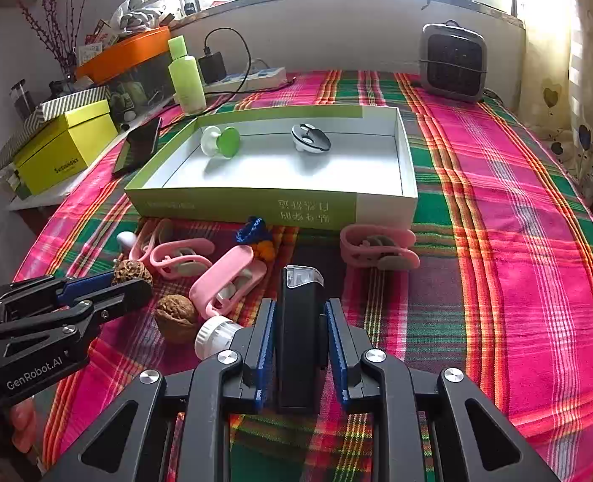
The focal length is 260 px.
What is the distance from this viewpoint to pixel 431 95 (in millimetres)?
345

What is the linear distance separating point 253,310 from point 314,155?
6.29 inches

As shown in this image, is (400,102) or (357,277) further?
(400,102)

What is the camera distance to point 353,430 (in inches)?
3.84

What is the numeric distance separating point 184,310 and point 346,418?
0.103 m

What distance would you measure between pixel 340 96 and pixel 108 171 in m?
0.393

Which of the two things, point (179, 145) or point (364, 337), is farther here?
point (179, 145)

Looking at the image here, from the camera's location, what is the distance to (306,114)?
0.257 m

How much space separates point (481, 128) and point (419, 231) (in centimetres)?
23.9

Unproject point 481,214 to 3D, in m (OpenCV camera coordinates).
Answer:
(0.148, -0.022, 0.169)

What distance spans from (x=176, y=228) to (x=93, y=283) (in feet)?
0.288

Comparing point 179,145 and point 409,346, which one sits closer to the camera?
point 409,346

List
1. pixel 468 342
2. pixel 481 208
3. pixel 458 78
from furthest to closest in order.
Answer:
pixel 458 78 > pixel 481 208 > pixel 468 342

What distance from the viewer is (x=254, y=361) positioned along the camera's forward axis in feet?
0.252

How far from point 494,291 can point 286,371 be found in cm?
13.6

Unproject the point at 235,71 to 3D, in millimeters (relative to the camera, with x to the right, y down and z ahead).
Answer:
(-167, -459, 582)

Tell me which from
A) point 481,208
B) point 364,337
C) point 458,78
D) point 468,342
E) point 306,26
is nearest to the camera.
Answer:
point 364,337

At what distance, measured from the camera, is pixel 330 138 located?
260mm

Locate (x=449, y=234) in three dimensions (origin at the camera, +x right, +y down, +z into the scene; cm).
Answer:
(10.9, -0.5, 16.3)

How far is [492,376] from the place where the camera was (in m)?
0.097

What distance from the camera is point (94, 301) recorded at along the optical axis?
0.110 m

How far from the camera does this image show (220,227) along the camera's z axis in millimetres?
198

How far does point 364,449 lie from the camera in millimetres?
90
